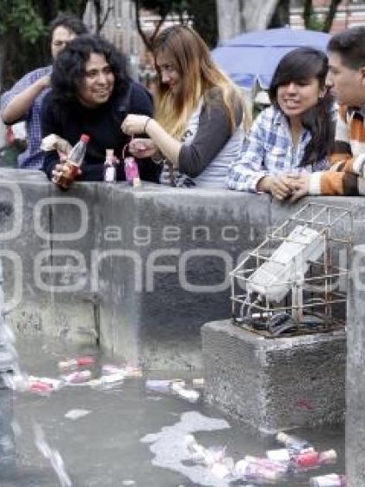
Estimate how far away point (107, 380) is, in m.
5.711
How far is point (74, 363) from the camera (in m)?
6.113
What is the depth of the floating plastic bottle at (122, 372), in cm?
588.7
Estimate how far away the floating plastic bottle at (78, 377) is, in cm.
582.4
